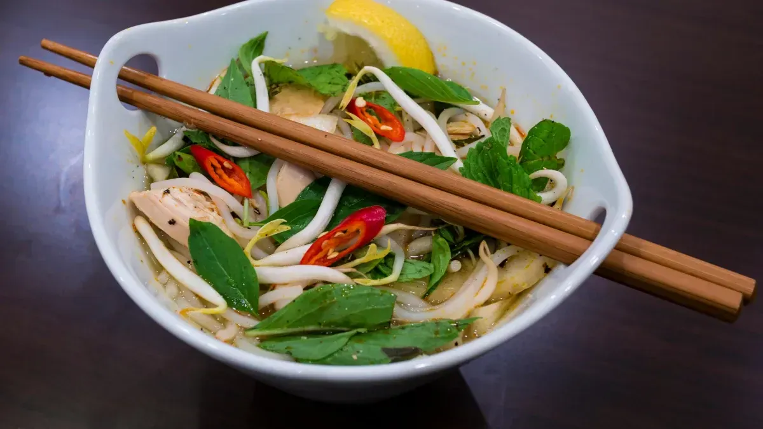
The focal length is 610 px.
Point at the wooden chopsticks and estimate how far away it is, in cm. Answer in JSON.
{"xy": [426, 190], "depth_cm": 19.3}
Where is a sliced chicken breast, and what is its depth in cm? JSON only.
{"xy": [178, 210], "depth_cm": 19.3}
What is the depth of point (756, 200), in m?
0.285
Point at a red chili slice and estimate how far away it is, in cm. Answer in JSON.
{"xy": [346, 236], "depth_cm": 19.5}
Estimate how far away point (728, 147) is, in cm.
30.2
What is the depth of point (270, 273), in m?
0.189
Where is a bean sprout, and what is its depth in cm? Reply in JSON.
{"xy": [234, 149], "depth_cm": 21.6}
